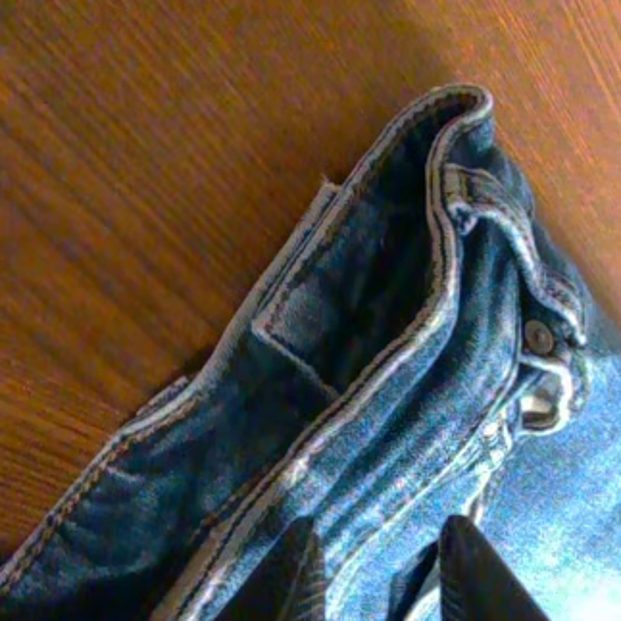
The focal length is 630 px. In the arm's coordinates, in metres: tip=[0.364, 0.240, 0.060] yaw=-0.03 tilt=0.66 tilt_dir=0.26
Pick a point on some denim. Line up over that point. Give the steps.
Denim: at (425, 387)
Where the gripper would land: (217, 410)
Gap right in the picture ≈ 0.035 m
Gap up in the picture ≈ 0.009 m
Picture right, in the arm's axes = (cos(yaw), sin(yaw)) = (cos(-0.03), sin(-0.03)) = (1.000, -0.030)
Picture up, in the arm's axes = (-sin(yaw), cos(yaw)) = (0.030, 1.000)
Move = gap right × picture right + gap up × picture up = 0.035 × (1.000, -0.030) + 0.009 × (0.030, 1.000) = (0.035, 0.008) m
Target = tip + move = (0.364, 0.240) + (0.035, 0.008) = (0.399, 0.248) m
Distance to move = √(0.035² + 0.008²) = 0.036 m
Lined up already (within 0.02 m)? 0.036 ≥ 0.02, so no
